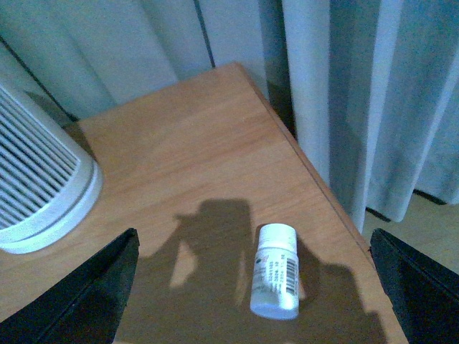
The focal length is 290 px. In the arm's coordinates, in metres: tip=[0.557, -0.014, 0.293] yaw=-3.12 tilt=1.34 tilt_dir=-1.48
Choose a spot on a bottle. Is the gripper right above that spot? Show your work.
Bottle: at (276, 278)
Spot straight below the gripper: (293, 340)
Offset right in the image ≈ -0.002 m
Offset up in the image ≈ 0.027 m
Image right, in the arm's axes = (cos(yaw), sin(yaw)) = (cos(-3.12), sin(-3.12)) = (-1.000, -0.022)
Image up, in the arm's axes = (-sin(yaw), cos(yaw)) = (0.022, -1.000)
Move = offset right × image right + offset up × image up = -0.002 × (-1.000, -0.022) + 0.027 × (0.022, -1.000) = (0.003, -0.027) m
New position = tip + move = (0.557, -0.014) + (0.003, -0.027) = (0.560, -0.041) m
Distance to move = √(0.003² + (-0.027)²) = 0.027 m
Lined up (within 0.02 m)? 0.027 ≥ 0.02, so no
